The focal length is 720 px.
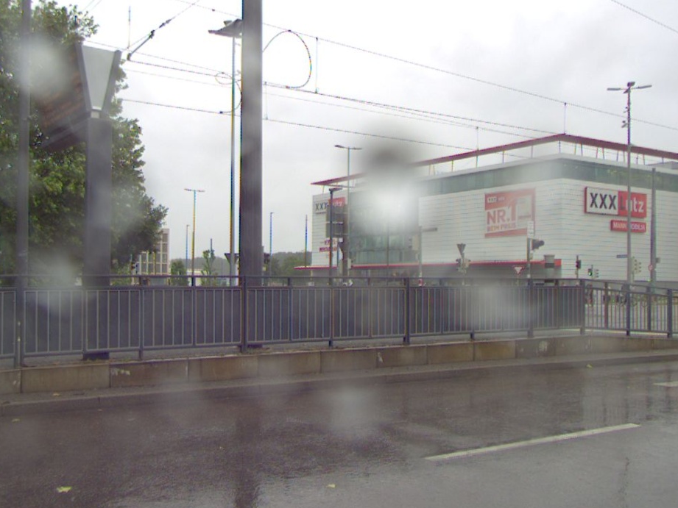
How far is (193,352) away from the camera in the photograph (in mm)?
8604

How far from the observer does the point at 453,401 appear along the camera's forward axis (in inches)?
451

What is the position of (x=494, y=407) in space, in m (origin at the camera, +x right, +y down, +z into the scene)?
(2.45, 2.38, 12.10)

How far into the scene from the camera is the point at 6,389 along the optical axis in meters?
7.12

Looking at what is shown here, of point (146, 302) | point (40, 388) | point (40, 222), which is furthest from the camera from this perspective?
point (40, 222)

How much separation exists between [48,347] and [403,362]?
5.01 m

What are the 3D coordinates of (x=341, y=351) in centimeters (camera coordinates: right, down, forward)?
(2, 129, 1006)

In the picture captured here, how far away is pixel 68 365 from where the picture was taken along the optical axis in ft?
24.8

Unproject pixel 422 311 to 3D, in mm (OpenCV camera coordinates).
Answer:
(1228, 837, 11246)

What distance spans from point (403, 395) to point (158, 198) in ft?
169

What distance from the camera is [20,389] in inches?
282

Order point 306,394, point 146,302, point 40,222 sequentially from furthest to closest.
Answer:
point 40,222
point 306,394
point 146,302

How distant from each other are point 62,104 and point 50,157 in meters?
33.7

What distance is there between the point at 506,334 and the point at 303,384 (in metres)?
4.50

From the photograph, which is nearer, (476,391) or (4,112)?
(476,391)

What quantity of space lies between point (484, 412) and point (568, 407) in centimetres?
216

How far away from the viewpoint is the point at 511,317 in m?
12.5

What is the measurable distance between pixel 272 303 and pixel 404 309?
232 centimetres

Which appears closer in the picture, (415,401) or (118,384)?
(118,384)

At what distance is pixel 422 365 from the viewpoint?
10.3 metres

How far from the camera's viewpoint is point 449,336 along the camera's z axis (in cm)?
1142

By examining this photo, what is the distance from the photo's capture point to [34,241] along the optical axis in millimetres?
36458

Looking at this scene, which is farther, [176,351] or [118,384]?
[176,351]
